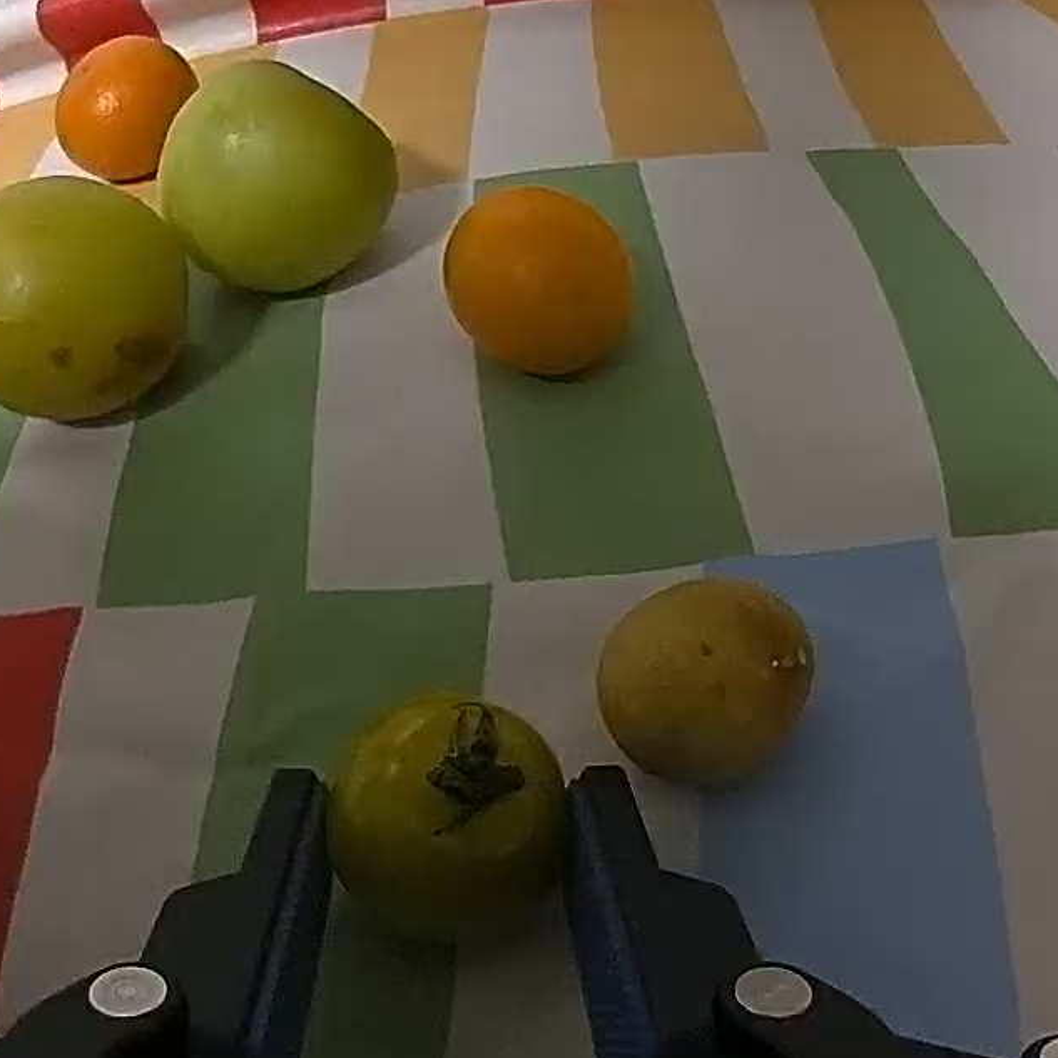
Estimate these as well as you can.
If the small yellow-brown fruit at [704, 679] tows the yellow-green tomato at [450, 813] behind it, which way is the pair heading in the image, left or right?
right

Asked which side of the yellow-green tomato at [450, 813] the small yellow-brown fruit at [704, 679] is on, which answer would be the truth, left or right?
right

